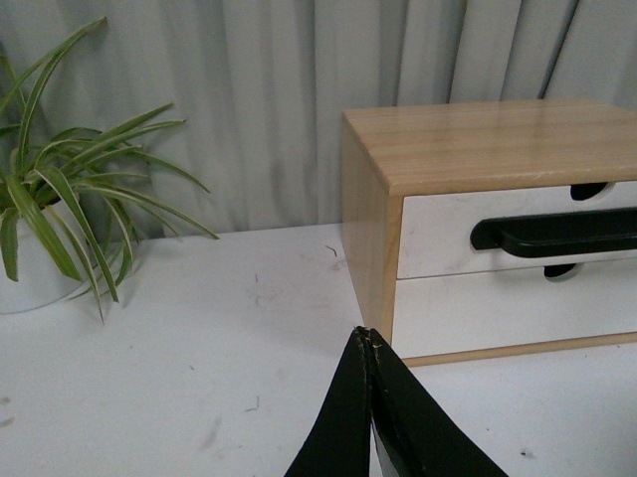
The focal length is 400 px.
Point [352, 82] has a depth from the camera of 21.4 in.
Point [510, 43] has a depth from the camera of 20.7 in.
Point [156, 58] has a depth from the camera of 19.7 in.
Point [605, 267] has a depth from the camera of 14.3 in.
